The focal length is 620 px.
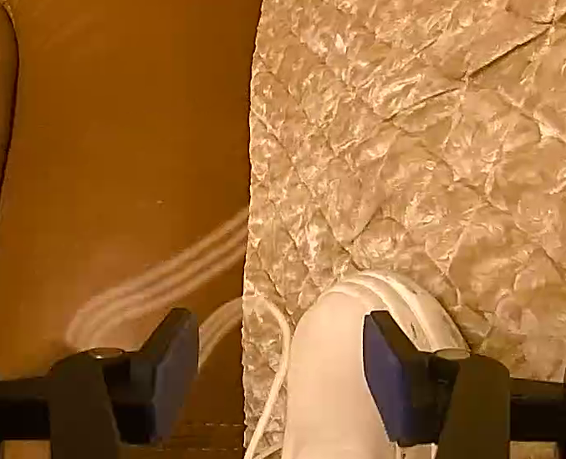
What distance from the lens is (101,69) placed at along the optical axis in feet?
1.99

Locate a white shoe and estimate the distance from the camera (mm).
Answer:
(345, 383), 254 mm

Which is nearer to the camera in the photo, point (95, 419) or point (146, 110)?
point (95, 419)

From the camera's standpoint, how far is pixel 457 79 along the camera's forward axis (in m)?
0.30

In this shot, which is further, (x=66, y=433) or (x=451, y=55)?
(x=451, y=55)

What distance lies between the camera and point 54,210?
22.56 inches

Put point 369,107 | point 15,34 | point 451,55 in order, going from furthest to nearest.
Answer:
point 15,34 > point 369,107 > point 451,55

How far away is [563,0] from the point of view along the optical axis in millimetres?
238

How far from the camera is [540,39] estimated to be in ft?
0.83

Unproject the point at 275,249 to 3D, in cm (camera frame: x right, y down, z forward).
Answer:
(-0.6, 1.6, 50.1)

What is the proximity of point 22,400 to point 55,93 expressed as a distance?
58.2 cm

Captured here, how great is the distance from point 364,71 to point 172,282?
261 mm

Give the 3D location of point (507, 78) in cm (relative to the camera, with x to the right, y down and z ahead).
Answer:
(10.5, -7.0, 27.2)

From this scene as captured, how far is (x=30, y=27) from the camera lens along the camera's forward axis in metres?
0.64

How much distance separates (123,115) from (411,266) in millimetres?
369

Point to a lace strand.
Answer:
(275, 399)

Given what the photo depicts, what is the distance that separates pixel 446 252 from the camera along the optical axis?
30.2 centimetres

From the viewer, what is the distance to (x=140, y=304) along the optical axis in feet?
1.77

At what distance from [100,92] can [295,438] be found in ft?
1.46
